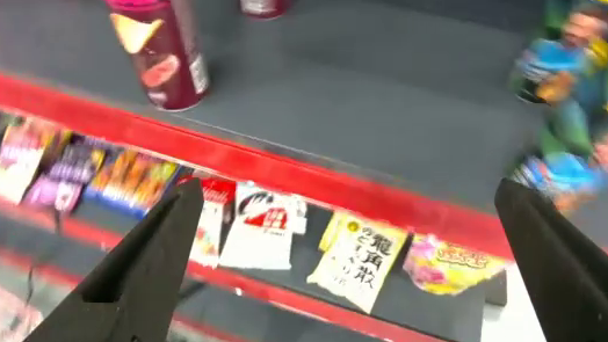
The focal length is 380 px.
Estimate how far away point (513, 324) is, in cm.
129.4
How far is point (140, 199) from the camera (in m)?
0.79
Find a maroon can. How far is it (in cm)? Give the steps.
Location: (152, 19)
Endpoints: (131, 56), (195, 38)
Size in pixels = √((195 − 131)² + (56 − 38)²) = 66 px
Actual size ≈ 5.7 cm
Distance from the camera = focal length × actual size / size in pixels = 380 × 5.7 / 66 = 32.8 cm
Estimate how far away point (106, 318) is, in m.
0.07
